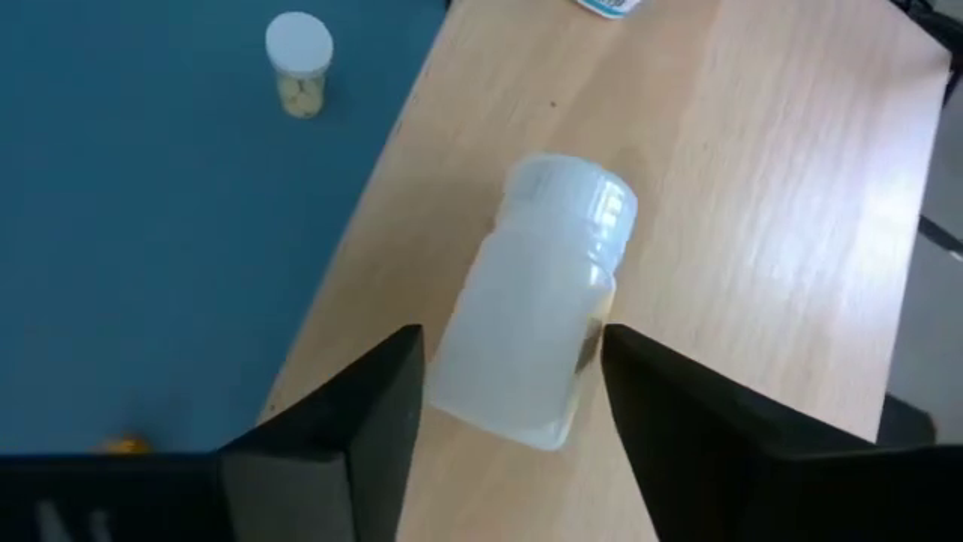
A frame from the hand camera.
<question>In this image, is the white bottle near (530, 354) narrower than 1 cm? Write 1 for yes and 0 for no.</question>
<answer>0</answer>
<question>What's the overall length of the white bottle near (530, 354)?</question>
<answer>6.1 cm</answer>
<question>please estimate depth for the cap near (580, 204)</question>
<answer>10.4 cm</answer>
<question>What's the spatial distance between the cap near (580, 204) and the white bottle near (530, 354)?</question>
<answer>3.3 cm</answer>
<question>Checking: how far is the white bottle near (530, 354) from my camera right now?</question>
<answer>9.9 cm</answer>
